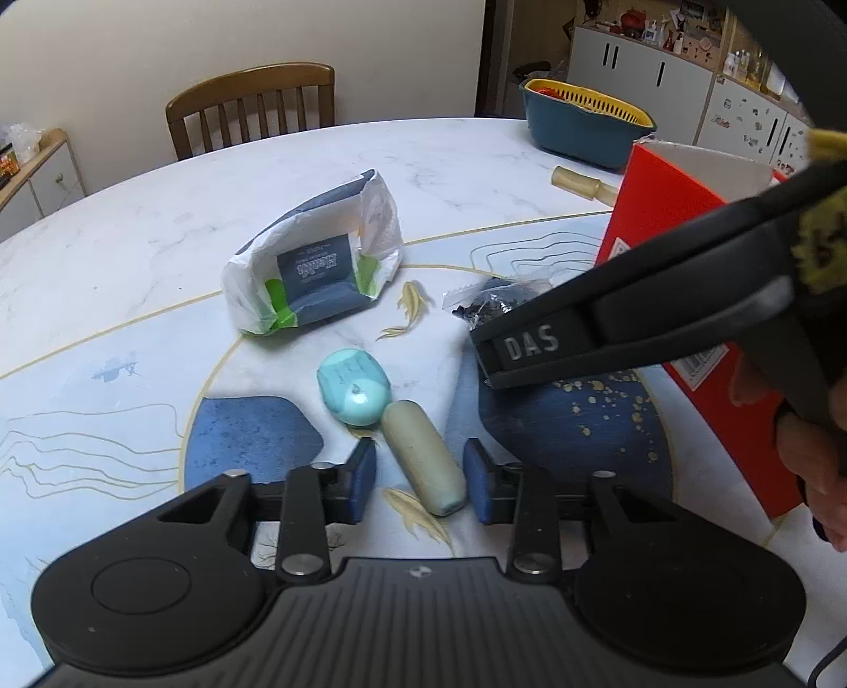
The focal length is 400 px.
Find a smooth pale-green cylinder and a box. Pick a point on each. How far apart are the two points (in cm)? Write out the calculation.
Smooth pale-green cylinder: pixel (433, 474), depth ≈ 14.8 cm
Box: pixel (672, 182), depth ≈ 16.7 cm
Gap across the image ≈ 19.0 cm
Depth gap = 16.7 - 14.8 = 1.9 cm
Straight-line distance = √(gap across the image² + depth gap²) = √(19.0² + 1.9²) = 19.1 cm
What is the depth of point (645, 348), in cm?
5.7
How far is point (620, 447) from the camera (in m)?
0.179
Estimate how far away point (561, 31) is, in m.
1.963
